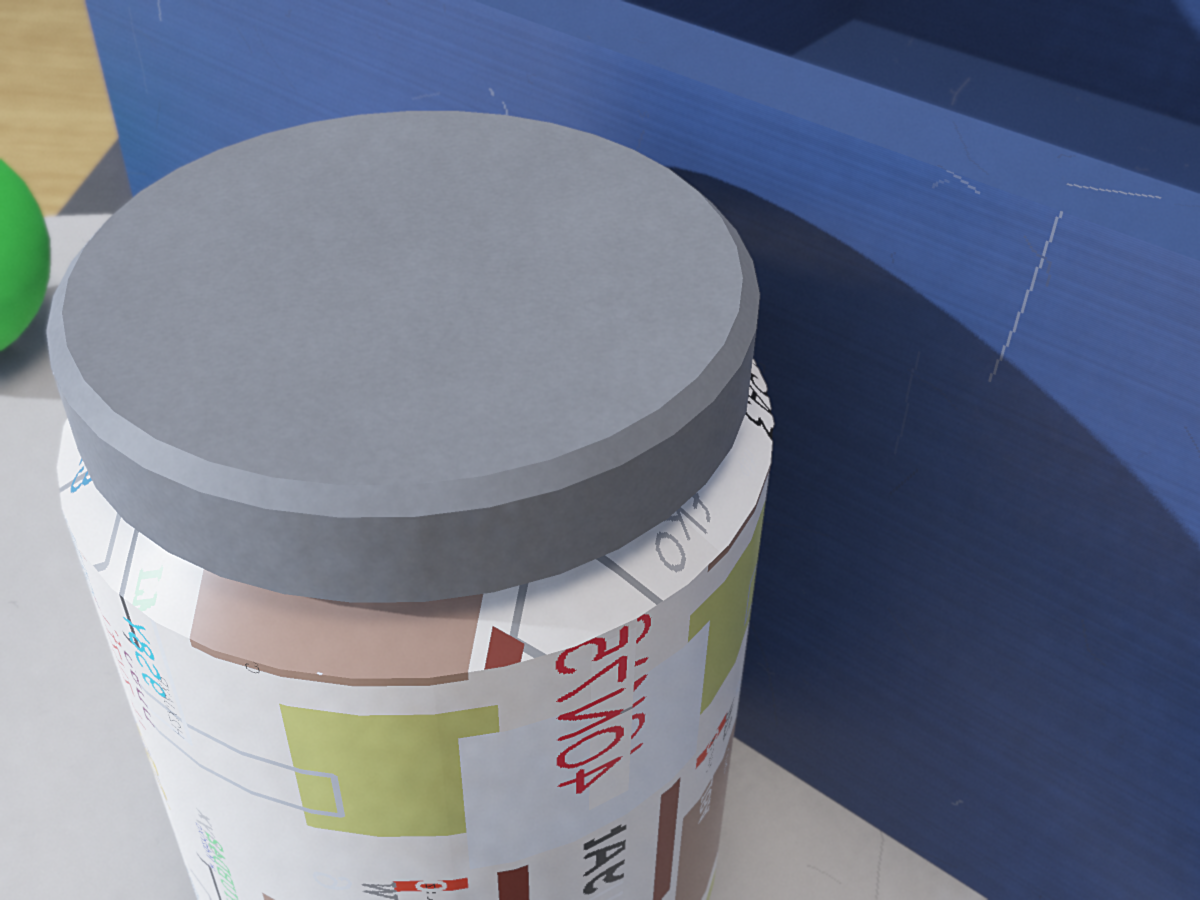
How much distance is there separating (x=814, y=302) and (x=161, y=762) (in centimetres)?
9.9

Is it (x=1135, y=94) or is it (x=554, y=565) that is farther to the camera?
(x=1135, y=94)

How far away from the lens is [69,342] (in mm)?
130

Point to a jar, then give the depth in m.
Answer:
(422,507), 0.115 m

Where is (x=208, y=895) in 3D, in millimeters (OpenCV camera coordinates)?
(-52, 59, 174)

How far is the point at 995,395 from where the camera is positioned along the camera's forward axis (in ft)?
0.526

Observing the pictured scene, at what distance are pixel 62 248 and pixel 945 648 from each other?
26.9 cm

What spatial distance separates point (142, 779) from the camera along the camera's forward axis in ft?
0.744

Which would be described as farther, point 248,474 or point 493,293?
point 493,293

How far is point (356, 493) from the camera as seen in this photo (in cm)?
11.5

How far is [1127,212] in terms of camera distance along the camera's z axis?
0.467 ft

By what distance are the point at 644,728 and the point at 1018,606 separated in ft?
0.199

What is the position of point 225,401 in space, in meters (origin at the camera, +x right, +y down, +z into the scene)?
(-0.035, -0.005, 0.124)

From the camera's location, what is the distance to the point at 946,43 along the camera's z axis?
0.454 m

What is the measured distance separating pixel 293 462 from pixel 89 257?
4.3cm

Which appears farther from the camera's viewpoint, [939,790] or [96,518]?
[939,790]

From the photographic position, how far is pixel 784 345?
0.179m

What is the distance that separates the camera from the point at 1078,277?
145 mm
